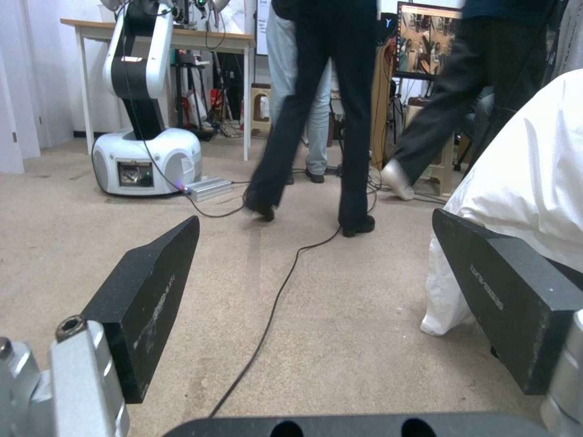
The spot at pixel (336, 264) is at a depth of 1.1 m.
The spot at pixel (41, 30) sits 2.3 m from the camera.
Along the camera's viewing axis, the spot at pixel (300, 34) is 1.3 m out.
